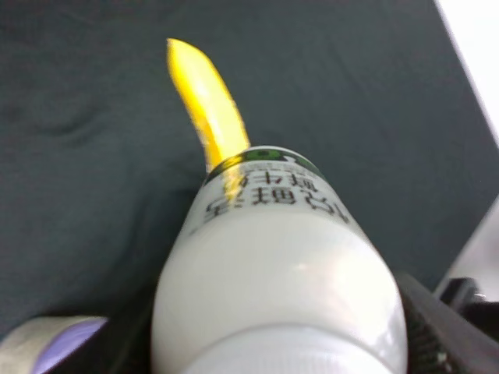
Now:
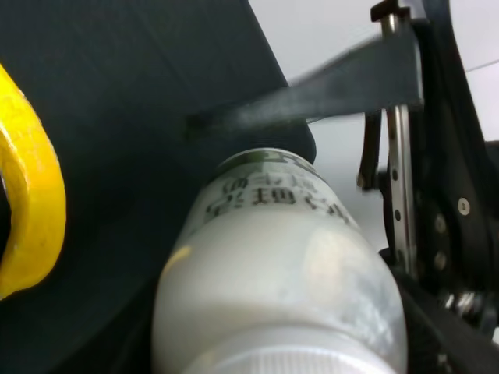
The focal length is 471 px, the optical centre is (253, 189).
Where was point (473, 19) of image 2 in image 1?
out of view
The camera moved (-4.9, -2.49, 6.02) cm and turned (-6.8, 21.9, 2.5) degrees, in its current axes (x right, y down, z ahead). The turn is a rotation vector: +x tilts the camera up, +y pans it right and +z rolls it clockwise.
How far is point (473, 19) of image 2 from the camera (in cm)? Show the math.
Match in image 1: out of view, so can't triangulate
Estimated depth ≈ 52.2 cm
